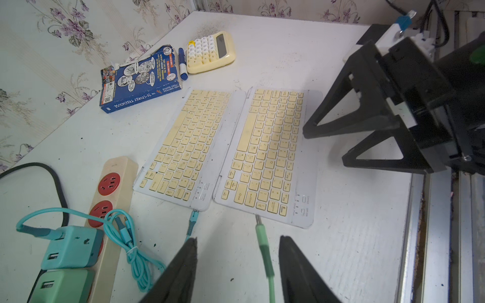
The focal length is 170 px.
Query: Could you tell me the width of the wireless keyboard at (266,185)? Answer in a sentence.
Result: That'd be about 14.7 cm.
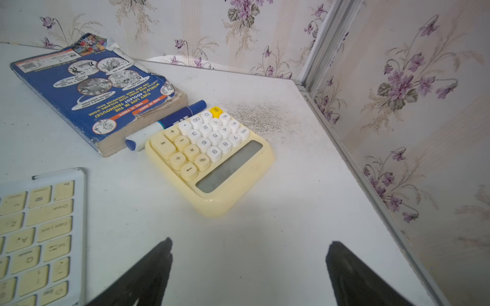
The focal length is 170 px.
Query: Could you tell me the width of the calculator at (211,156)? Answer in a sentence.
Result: That'd be about 12.6 cm.
